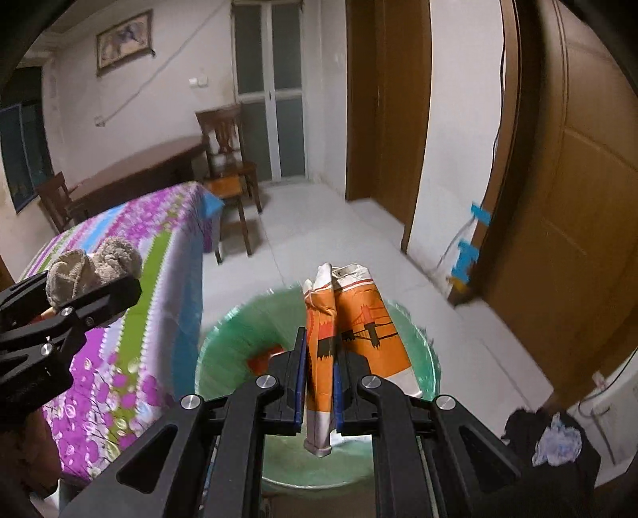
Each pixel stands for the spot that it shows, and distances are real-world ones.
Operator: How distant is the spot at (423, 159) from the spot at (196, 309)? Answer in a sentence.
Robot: The actual distance between the spot at (196, 309) and the spot at (423, 159) is close to 125.0 cm.
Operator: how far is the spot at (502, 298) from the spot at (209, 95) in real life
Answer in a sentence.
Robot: The direct distance between the spot at (209, 95) and the spot at (502, 298) works out to 268.4 cm.
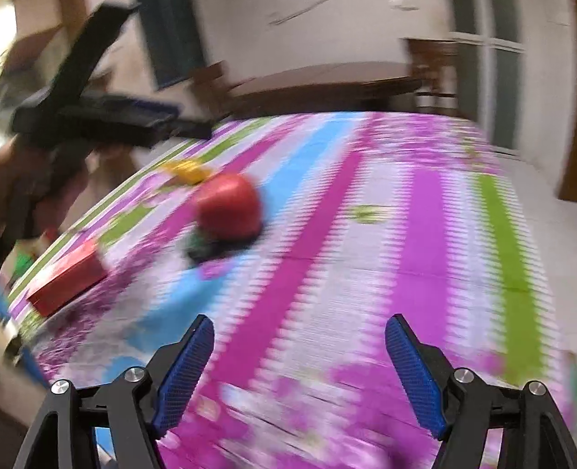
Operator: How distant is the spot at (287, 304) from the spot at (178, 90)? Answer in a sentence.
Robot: The actual distance between the spot at (178, 90) and the spot at (287, 304) is close to 212.6 cm.
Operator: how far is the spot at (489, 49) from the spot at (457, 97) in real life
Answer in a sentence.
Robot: The direct distance between the spot at (457, 97) and the spot at (489, 49) works out to 55.0 cm.
